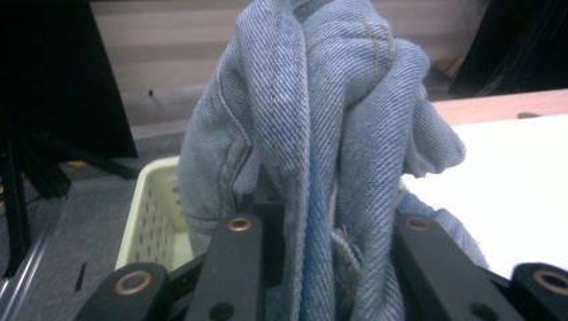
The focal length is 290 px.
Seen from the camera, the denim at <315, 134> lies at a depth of 80 mm.
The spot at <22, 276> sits 964 mm from the camera.
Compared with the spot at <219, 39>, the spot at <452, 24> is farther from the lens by 216 mm.
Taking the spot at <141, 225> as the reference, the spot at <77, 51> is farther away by 683 mm.
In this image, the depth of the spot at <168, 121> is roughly 1580 mm.
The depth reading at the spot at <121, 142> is 1145 mm.
